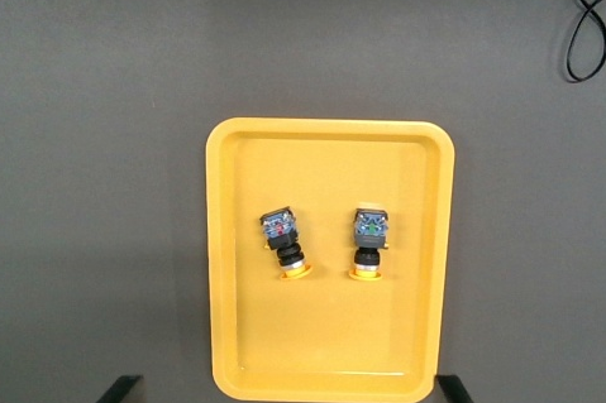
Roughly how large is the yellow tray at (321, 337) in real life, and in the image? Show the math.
True size ≈ 33.0 cm
Edge pixels: (323, 400), (331, 120)
Apparent size = √((331 - 323)² + (400 - 120)²) = 280 px
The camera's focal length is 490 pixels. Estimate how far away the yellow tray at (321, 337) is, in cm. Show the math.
Depth = focal length · true size / apparent size = 490 · 33.0 / 280 = 57.8 cm
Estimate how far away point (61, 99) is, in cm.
54.2
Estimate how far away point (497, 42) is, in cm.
51.5
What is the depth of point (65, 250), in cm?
58.1
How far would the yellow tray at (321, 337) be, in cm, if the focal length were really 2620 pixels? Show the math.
Depth = focal length · true size / apparent size = 2620 · 33.0 / 280 = 308.8 cm
